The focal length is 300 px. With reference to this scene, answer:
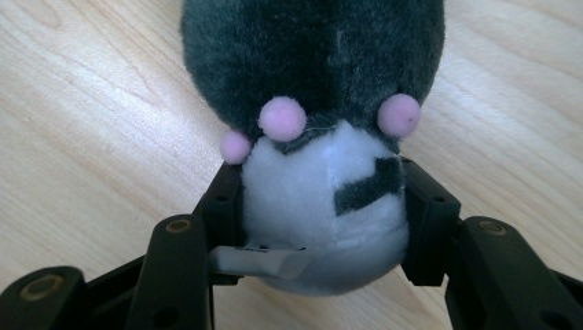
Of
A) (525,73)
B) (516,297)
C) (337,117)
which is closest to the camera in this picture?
(516,297)

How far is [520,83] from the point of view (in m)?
0.115

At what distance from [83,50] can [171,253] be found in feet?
0.340

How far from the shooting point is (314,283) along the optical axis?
0.076 metres

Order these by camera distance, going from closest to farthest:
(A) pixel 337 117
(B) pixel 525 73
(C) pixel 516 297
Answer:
(C) pixel 516 297 < (A) pixel 337 117 < (B) pixel 525 73

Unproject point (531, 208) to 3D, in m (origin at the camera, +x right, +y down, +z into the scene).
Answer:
(0.099, 0.018, 0.122)

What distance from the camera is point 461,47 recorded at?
0.114m

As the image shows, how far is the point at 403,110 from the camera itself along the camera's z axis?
0.070 meters

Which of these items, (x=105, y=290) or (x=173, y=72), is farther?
(x=173, y=72)

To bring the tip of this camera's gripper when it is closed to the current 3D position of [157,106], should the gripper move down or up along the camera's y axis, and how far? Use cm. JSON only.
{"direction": "up", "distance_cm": 3.0}

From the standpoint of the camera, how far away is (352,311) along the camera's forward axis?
0.132 m

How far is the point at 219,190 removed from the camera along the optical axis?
0.080 meters

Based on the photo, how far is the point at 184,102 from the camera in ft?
0.395

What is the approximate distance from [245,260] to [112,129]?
0.292 ft

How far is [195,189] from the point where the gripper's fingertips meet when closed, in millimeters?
51

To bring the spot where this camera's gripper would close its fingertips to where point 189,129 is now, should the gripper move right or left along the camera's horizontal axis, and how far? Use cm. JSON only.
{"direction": "left", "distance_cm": 5.0}

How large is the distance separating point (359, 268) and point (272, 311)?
76 mm

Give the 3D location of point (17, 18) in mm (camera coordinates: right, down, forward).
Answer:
(-108, -58, 117)

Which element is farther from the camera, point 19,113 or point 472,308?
point 19,113

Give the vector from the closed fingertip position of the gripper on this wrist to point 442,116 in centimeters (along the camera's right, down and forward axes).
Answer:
(5.1, -2.6, 0.6)

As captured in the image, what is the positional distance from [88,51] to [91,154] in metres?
0.042

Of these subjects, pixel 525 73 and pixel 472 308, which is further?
pixel 525 73

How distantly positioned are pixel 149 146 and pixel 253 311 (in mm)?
85

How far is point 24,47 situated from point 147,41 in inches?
1.98

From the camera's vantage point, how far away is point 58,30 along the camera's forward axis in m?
0.118

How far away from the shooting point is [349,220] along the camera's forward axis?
2.82 inches

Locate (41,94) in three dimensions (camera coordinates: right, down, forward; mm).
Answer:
(-102, -29, 121)
